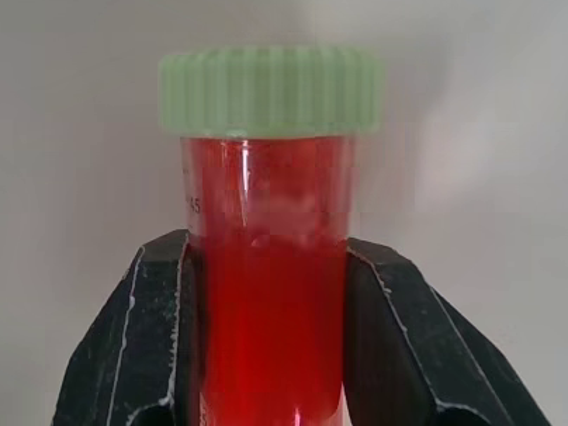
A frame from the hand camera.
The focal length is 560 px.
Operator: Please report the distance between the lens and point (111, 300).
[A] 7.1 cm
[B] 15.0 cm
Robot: A
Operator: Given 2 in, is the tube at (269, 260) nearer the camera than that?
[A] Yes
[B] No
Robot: B
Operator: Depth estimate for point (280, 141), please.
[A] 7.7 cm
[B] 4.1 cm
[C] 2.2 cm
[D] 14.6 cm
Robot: A
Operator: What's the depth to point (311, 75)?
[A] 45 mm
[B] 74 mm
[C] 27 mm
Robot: B
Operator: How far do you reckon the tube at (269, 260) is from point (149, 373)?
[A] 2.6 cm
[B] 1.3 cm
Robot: A
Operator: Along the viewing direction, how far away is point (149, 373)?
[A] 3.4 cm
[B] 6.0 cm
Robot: B
